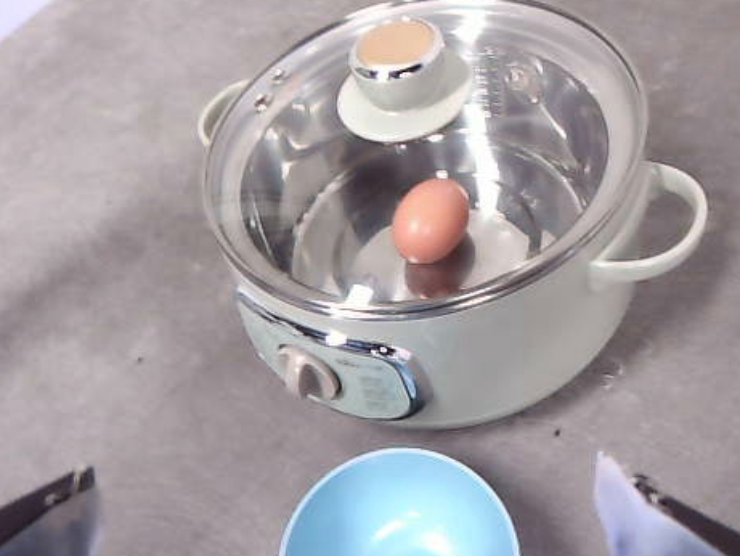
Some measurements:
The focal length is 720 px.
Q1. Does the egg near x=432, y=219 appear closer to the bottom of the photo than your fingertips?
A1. No

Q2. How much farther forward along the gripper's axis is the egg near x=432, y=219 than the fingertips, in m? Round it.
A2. 0.31m

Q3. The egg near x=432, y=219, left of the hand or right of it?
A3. Right

